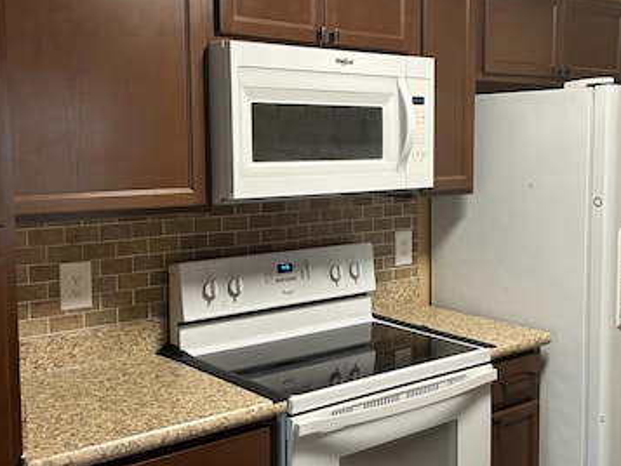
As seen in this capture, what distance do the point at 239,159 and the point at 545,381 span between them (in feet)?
4.29

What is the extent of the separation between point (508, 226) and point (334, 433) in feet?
3.48

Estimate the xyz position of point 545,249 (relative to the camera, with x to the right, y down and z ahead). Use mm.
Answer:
(768, 54, 2613)

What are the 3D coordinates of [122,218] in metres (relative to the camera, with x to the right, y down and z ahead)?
(-0.49, -0.04, 2.20)

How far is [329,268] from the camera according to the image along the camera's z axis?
2.70 meters

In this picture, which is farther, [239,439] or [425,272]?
[425,272]

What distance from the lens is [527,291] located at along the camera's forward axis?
8.85 ft

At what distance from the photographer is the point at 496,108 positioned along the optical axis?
271 cm

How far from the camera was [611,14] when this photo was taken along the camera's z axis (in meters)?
3.17

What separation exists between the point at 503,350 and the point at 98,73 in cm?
141

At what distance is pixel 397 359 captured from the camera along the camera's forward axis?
2348 millimetres

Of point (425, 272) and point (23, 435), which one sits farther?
point (425, 272)

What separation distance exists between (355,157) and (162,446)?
3.19 ft

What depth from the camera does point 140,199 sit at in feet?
6.75

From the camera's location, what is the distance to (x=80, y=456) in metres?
1.69

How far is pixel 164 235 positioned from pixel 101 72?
608 millimetres

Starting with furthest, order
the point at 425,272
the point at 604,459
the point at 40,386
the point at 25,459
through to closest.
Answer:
the point at 425,272 → the point at 604,459 → the point at 40,386 → the point at 25,459

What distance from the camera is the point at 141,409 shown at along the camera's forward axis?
1.91 m

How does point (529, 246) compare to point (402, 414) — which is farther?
point (529, 246)

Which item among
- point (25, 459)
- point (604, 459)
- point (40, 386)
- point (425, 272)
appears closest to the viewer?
point (25, 459)

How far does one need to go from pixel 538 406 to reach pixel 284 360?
2.95 feet

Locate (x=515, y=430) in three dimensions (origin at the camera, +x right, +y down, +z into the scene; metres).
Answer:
(0.66, 0.63, 2.58)

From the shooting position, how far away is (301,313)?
2631mm
